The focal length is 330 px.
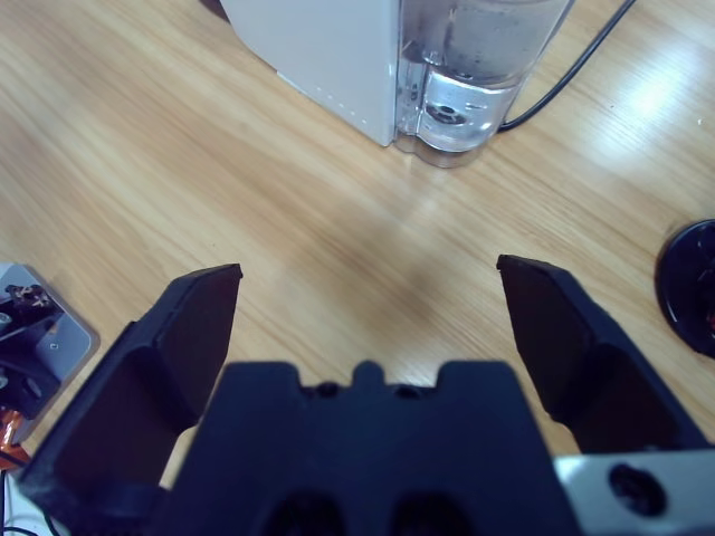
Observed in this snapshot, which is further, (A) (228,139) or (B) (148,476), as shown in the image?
(A) (228,139)

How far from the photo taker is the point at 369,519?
38 mm

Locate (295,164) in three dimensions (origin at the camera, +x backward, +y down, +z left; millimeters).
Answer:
(-286, -102, 62)

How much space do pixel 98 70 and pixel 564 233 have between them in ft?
1.49

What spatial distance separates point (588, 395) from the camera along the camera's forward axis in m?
0.08

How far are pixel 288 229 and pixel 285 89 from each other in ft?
0.43

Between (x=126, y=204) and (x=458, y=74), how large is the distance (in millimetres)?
284

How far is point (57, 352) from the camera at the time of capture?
10.28 inches

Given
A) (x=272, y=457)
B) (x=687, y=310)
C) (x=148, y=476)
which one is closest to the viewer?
(x=272, y=457)

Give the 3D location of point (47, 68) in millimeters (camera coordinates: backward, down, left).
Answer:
(-317, -217, 322)

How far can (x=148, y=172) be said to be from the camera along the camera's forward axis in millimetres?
291

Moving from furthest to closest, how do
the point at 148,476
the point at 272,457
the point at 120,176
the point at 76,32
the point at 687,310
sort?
the point at 76,32, the point at 120,176, the point at 687,310, the point at 148,476, the point at 272,457

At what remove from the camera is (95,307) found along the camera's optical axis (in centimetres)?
27.3

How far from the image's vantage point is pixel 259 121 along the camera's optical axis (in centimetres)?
29.5

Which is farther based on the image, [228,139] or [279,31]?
[228,139]

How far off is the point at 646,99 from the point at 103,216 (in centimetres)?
48.2

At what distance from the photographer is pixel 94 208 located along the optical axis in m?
0.29

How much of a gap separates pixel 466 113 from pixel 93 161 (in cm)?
32.3

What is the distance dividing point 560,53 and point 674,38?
114 mm

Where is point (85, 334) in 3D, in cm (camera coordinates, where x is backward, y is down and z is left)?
(-26.2, 4.1, 22.5)

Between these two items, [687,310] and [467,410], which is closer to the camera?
[467,410]

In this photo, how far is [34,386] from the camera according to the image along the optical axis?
0.25 metres

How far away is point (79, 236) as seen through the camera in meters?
0.28
